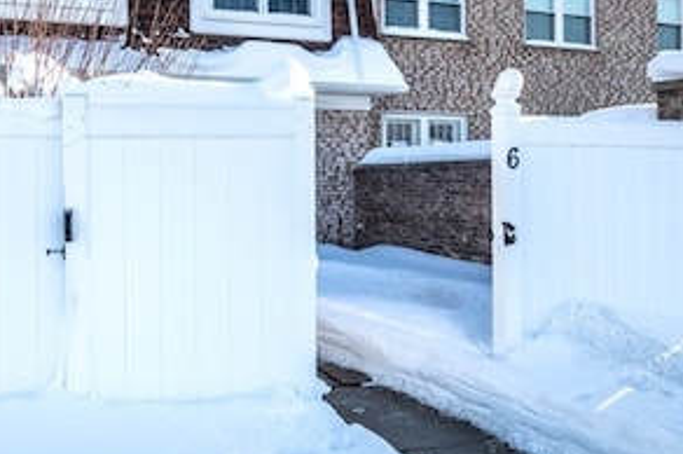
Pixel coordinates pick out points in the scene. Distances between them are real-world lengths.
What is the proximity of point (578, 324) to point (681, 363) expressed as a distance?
0.69 meters

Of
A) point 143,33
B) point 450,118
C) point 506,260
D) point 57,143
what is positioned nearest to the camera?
point 57,143

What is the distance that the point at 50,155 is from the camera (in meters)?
4.55

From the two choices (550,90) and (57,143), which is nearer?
(57,143)

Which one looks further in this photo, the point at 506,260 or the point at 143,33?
the point at 143,33

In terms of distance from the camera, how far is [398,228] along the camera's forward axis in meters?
11.5

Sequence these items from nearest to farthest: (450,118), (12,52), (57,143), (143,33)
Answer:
(57,143), (12,52), (143,33), (450,118)

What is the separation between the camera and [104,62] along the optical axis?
9625mm

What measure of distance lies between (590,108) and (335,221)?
5.93 metres

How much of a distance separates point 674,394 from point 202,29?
28.6 ft

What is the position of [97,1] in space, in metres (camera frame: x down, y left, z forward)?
(-3.04, 3.30, 11.02)

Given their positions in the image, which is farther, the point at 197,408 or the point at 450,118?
the point at 450,118

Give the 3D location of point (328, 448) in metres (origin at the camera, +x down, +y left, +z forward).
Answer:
(1.14, 0.07, 4.28)

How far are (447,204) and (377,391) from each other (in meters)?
4.74

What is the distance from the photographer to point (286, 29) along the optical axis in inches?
493

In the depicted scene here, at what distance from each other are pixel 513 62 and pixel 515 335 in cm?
971

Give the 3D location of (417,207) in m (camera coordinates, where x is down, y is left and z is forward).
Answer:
(-0.26, -0.97, 11.01)

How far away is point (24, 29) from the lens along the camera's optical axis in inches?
389

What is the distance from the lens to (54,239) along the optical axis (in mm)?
4562

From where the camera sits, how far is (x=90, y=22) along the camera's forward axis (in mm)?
10633

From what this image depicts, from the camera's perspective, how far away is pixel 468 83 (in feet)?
47.4

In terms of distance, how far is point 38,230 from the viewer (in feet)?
14.9

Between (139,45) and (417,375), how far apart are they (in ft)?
23.0
